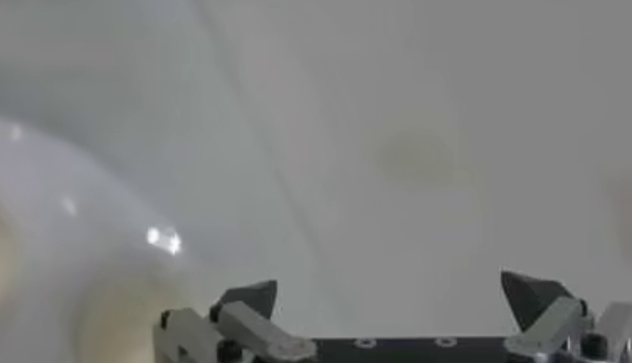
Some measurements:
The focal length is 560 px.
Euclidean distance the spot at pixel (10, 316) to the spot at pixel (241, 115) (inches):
13.2
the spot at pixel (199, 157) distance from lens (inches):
22.5
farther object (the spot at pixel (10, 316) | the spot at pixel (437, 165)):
spot at pixel (437, 165)
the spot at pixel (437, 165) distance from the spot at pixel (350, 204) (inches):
4.0
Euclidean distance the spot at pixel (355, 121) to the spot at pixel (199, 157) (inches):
6.4
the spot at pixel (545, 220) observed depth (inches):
20.8
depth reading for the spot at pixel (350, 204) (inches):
23.2
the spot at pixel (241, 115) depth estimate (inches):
24.1
